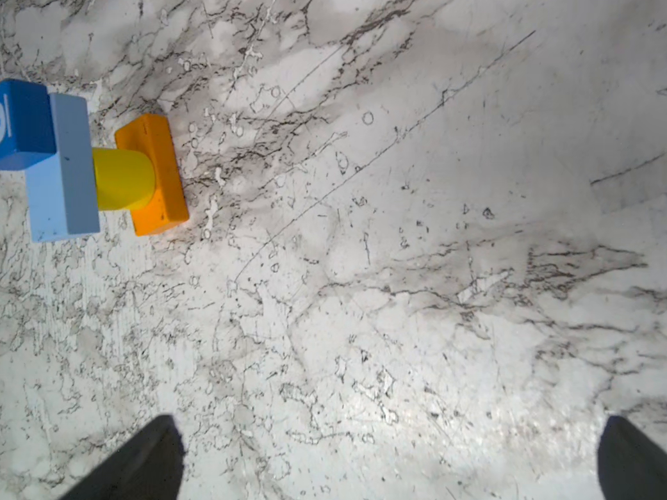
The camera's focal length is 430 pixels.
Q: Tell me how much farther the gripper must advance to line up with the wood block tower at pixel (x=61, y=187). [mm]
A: 109 mm
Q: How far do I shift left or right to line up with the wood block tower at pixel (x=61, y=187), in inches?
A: left by 5.6 in
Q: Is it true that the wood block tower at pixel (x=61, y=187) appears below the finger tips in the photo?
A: no
